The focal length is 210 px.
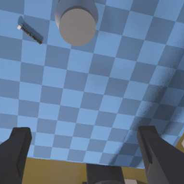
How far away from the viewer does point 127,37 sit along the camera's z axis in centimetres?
30.4

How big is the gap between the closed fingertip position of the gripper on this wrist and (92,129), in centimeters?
28.8

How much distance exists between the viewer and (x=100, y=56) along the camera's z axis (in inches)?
12.51

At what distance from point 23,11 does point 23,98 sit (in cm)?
14.0

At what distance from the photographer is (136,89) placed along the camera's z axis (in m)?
0.354

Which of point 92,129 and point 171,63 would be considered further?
point 92,129

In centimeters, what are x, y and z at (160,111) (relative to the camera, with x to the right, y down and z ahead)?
(12.6, 3.7, 38.5)

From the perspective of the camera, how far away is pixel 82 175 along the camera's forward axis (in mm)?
1854

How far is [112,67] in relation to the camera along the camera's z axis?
32.9 centimetres

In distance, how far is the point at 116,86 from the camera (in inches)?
13.71

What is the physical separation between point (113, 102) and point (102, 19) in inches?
5.71

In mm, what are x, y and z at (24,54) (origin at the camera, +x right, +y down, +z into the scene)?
(-100, -55, 307)

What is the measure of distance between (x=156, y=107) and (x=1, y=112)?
275 mm

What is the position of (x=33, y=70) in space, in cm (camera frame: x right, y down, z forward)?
(-9.0, -3.4, 32.1)

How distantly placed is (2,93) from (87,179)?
11.41 inches

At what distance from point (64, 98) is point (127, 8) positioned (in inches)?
6.79

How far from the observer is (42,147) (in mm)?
411

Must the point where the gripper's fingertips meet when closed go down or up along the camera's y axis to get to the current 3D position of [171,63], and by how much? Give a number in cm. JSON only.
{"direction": "up", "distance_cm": 6.6}

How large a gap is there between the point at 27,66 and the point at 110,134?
0.203 meters

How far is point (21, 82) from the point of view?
1.084ft

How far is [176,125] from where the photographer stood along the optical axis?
40.6cm
